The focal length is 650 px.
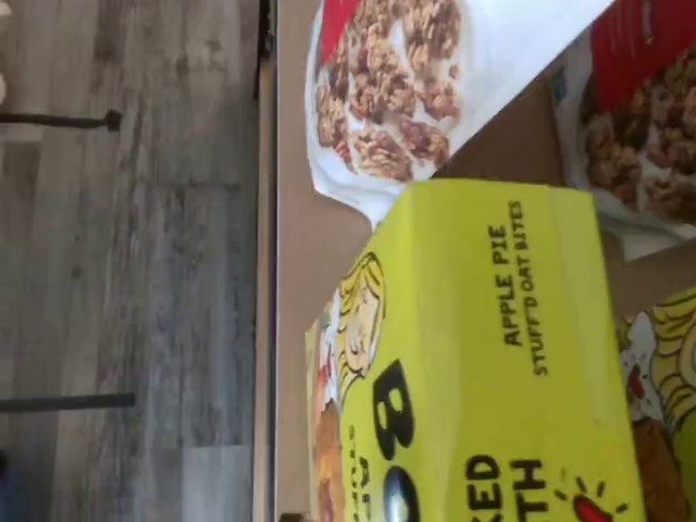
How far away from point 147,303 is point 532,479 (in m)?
0.95

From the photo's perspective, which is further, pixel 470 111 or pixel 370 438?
pixel 470 111

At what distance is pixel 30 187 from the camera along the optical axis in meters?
1.04

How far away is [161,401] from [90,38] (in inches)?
25.70

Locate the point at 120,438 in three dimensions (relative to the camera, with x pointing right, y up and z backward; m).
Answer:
(-0.337, -0.236, -0.939)

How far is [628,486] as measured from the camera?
136mm

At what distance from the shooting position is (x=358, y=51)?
250 millimetres

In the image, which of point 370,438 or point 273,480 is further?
point 273,480

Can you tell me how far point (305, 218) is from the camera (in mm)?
312

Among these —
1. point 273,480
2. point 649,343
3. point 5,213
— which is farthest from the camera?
point 5,213

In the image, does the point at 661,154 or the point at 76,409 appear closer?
the point at 661,154

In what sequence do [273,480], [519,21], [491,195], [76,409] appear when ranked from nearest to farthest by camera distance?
[491,195] → [519,21] → [273,480] → [76,409]

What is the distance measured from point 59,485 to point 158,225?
1.333 feet

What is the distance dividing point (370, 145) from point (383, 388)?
131 mm

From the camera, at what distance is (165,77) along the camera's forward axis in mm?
1151

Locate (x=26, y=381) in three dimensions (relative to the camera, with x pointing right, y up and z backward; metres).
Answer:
(-0.474, -0.155, -0.947)

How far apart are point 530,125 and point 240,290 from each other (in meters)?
0.75

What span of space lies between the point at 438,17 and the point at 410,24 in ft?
0.05

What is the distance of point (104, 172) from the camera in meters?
1.07

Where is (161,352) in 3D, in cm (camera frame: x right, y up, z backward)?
(-29.4, -12.0, -98.8)

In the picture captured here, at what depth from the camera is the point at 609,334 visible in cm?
14.8

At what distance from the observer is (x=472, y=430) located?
0.14 meters

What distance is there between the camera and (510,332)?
0.14 m
